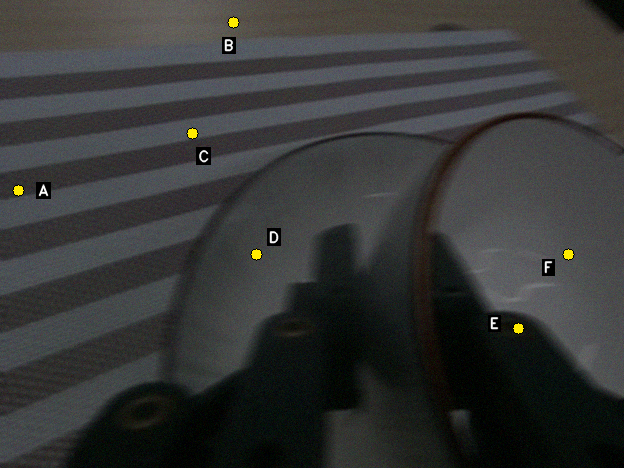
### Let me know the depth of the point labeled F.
16.0 centimeters

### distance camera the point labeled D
14.3 centimeters

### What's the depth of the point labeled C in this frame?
18.3 centimeters

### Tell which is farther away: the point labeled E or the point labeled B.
the point labeled B

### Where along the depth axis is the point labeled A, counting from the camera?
14.9 centimeters

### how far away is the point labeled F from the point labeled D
12.1 centimeters

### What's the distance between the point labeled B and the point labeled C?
8.7 centimeters

